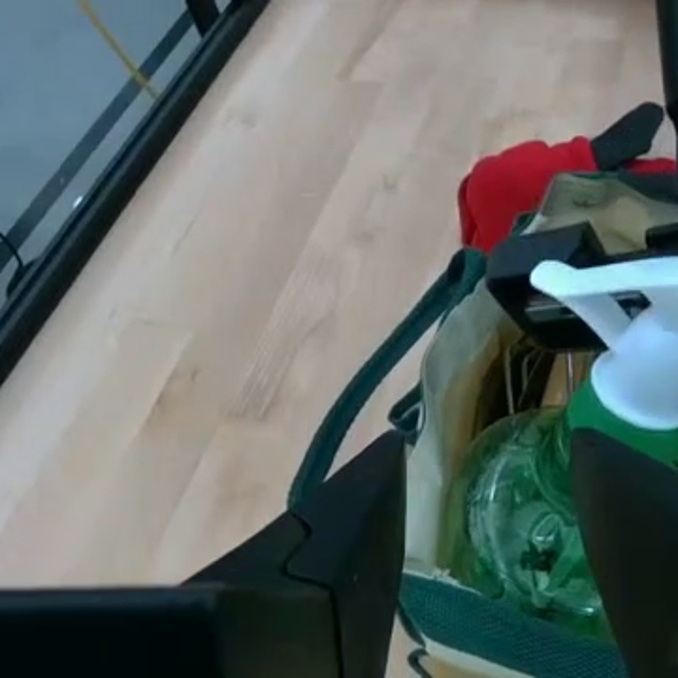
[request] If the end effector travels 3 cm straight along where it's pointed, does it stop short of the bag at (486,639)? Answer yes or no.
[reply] yes
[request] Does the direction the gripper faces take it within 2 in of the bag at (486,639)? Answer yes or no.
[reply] no
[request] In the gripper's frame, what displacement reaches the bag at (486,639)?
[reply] right 0.8 cm, down 9.0 cm, forward 4.5 cm
